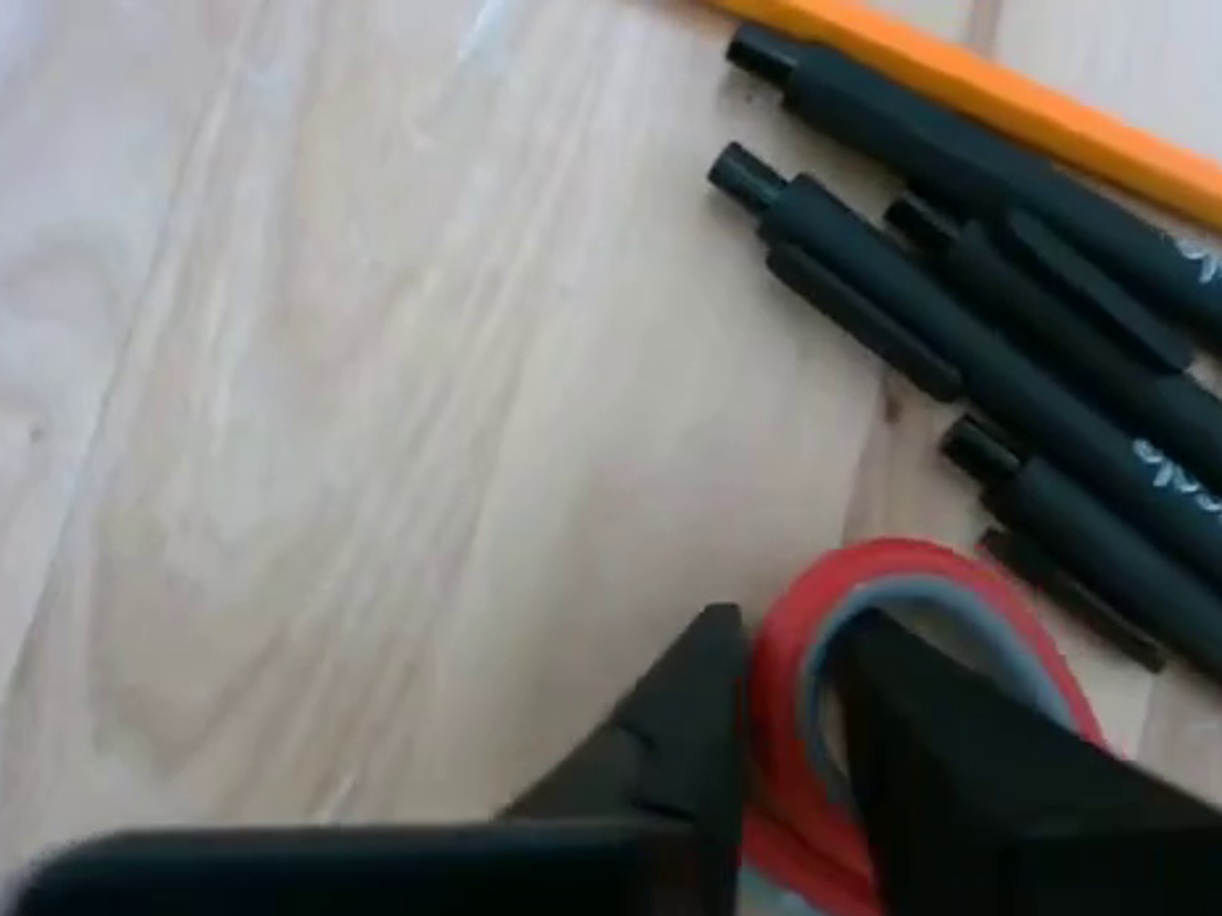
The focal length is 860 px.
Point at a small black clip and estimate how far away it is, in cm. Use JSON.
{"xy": [1030, 241], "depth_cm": 11.0}
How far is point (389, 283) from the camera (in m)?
0.107
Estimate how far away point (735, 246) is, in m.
0.114
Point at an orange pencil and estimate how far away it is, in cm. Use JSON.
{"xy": [1101, 146], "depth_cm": 11.7}
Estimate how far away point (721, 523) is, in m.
0.110
